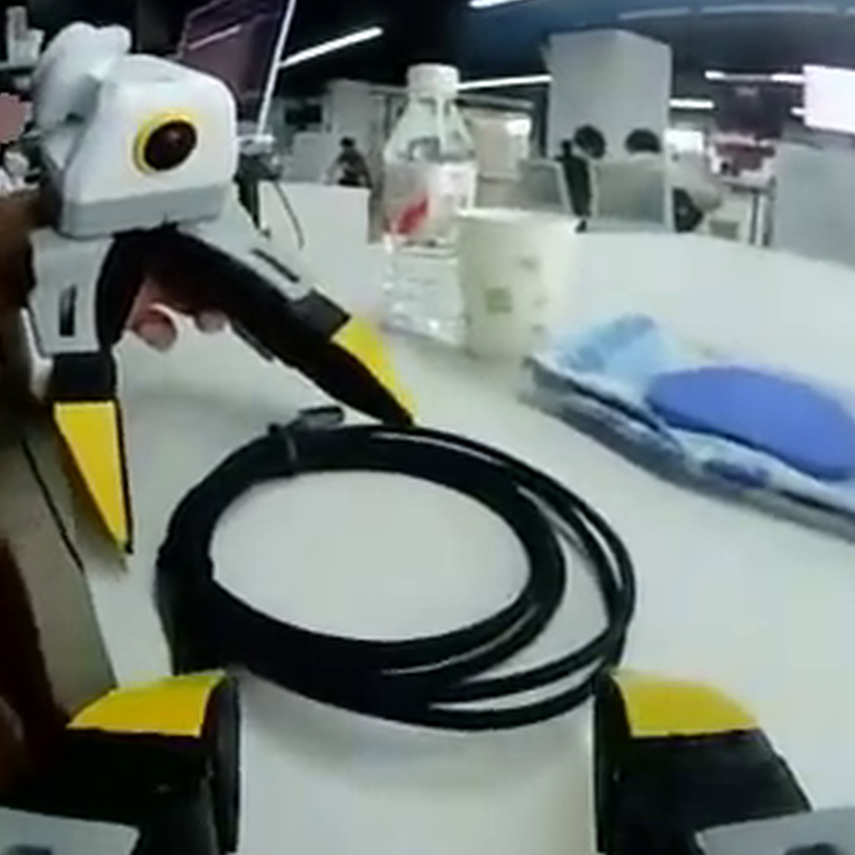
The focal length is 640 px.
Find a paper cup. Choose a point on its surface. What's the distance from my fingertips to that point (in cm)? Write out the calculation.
Where the fingertips would meet: pixel (456, 658), depth ≈ 12.8 cm
Paper cup: pixel (515, 255), depth ≈ 33.4 cm
Ahead = object depth - fingertip depth = 33.4 - 12.8 = 20.6 cm
Right of the fingertips ≈ 4.9 cm
Down from the fingertips ≈ -13.4 cm
Total distance = √(ahead² + right² + down²) = √(20.6² + 4.9² + (-13.4)²) = 25.1 cm
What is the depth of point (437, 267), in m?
0.402
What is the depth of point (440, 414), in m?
0.296
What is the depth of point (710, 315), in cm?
50.3
